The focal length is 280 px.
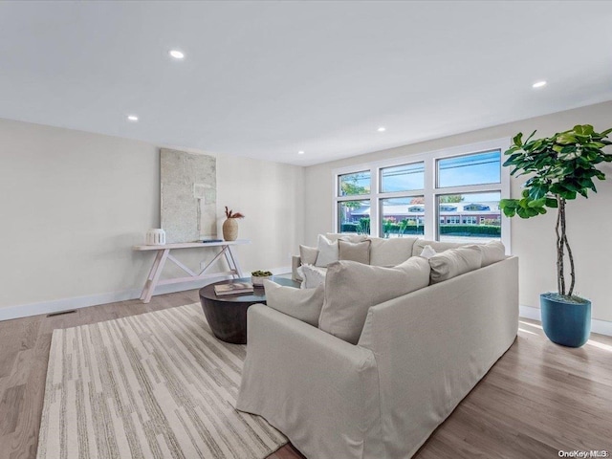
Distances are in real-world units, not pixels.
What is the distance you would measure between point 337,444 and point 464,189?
12.3 feet

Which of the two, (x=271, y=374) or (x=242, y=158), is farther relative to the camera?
(x=242, y=158)

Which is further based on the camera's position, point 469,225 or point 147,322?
point 469,225

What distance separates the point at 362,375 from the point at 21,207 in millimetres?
4337

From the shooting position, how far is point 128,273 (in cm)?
411

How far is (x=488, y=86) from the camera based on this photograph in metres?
2.53

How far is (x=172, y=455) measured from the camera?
1.37 m

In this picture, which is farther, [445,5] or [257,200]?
[257,200]

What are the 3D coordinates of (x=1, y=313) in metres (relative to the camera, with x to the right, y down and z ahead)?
(-3.51, 0.96, 3.25)

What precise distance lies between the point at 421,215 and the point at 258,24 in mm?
3622

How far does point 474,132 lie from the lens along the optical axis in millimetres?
3803

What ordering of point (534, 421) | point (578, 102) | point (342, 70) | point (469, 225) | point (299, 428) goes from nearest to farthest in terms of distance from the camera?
point (299, 428) → point (534, 421) → point (342, 70) → point (578, 102) → point (469, 225)

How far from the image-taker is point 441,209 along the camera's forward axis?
14.0ft

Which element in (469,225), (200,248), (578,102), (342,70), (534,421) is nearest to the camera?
(534,421)

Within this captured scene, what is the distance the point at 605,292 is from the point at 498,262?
1.55m

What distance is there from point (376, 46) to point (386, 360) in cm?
197

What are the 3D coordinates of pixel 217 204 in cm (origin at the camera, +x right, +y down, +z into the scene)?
(-155, -45, 496)

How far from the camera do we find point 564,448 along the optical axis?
1.44 m

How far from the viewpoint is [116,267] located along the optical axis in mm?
4012

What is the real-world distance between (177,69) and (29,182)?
106 inches

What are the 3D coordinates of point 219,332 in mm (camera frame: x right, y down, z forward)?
(-806, 957, 2631)

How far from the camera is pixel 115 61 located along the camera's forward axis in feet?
6.90

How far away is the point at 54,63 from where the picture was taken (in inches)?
83.4
